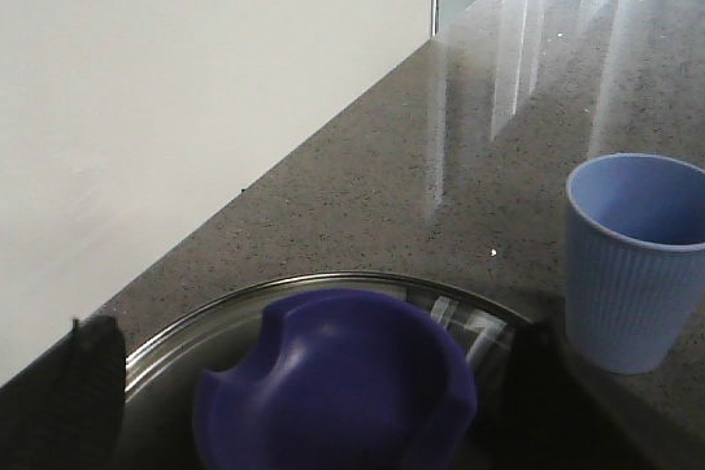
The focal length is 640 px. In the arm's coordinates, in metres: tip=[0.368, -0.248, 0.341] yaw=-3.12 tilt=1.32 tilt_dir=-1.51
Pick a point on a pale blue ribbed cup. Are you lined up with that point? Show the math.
Pale blue ribbed cup: at (649, 216)
Going straight down, the gripper lands at: (333, 454)
Error right in the picture ≈ 0.172 m
Error up in the picture ≈ 0.212 m
Picture right, in the arm's axes = (cos(yaw), sin(yaw)) = (cos(-3.12), sin(-3.12)) = (-1.000, -0.022)
Picture up, in the arm's axes = (-sin(yaw), cos(yaw)) = (0.022, -1.000)
Move = error right × picture right + error up × picture up = 0.172 × (-1.000, -0.022) + 0.212 × (0.022, -1.000) = (-0.167, -0.216) m
New position = tip + move = (0.368, -0.248) + (-0.167, -0.216) = (0.201, -0.464) m
Length of the move = √((-0.167)² + (-0.216)²) = 0.273 m
Lined up (within 0.02 m)? 0.273 ≥ 0.02, so no
